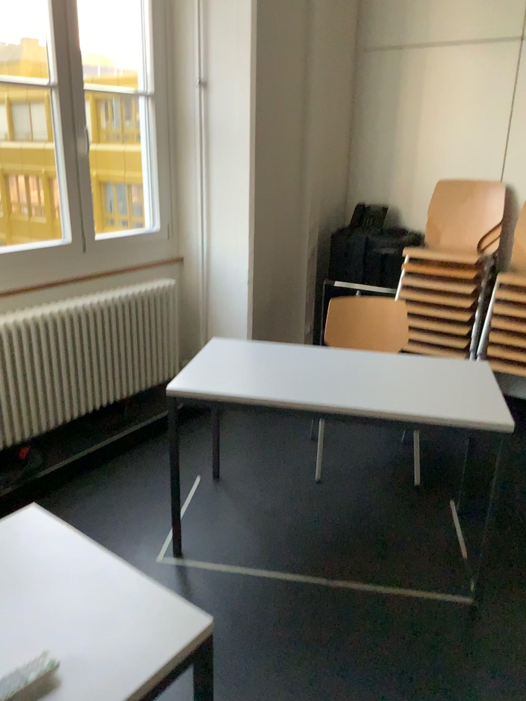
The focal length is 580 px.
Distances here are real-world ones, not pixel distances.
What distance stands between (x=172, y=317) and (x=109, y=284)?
46 cm

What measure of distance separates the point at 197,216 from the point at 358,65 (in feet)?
4.87

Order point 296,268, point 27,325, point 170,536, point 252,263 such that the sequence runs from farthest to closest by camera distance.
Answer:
1. point 296,268
2. point 252,263
3. point 27,325
4. point 170,536

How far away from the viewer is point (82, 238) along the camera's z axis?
3.02 m

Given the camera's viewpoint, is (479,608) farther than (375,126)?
No

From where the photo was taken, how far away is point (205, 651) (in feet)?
3.51

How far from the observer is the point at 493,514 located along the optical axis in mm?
2350

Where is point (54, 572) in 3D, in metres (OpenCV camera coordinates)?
(-0.42, 0.47, 1.19)

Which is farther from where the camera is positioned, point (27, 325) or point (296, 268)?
point (296, 268)

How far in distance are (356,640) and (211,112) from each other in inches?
106

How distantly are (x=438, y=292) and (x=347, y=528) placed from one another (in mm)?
1603

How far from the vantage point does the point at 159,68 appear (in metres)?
3.33

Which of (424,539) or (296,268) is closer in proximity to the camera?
(424,539)

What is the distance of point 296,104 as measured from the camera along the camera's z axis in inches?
134

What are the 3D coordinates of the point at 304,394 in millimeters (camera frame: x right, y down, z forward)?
(150, 184, 2076)

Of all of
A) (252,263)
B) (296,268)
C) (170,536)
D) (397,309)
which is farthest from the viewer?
(296,268)

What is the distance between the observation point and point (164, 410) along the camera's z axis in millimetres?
3406

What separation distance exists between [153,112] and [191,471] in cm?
206

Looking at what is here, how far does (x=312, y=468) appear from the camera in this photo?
2.95 m

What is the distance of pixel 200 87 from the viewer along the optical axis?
326 cm

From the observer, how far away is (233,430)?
332cm

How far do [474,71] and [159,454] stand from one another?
282 centimetres

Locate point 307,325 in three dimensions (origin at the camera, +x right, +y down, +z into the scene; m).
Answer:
(0.30, -0.11, 3.93)
